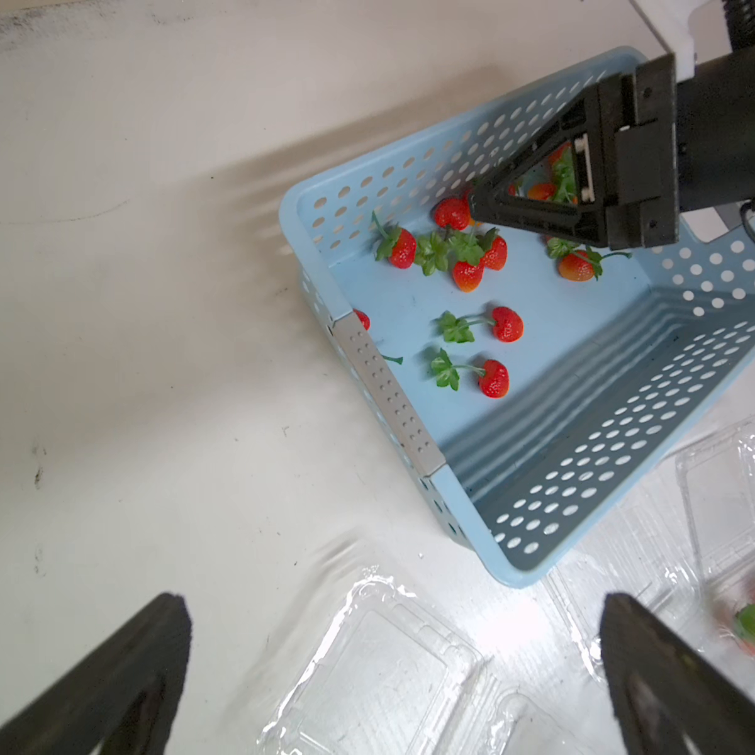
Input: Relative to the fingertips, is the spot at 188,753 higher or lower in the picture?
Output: lower
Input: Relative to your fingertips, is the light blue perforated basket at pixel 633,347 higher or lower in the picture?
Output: higher
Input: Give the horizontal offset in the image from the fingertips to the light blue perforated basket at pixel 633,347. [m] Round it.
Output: right 0.19 m
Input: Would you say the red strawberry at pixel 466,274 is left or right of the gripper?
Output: right
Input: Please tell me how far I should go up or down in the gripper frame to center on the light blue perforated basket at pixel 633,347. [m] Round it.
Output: down 0.05 m
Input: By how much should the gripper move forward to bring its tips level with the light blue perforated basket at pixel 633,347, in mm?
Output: 252 mm
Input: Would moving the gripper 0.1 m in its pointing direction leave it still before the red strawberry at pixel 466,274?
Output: yep
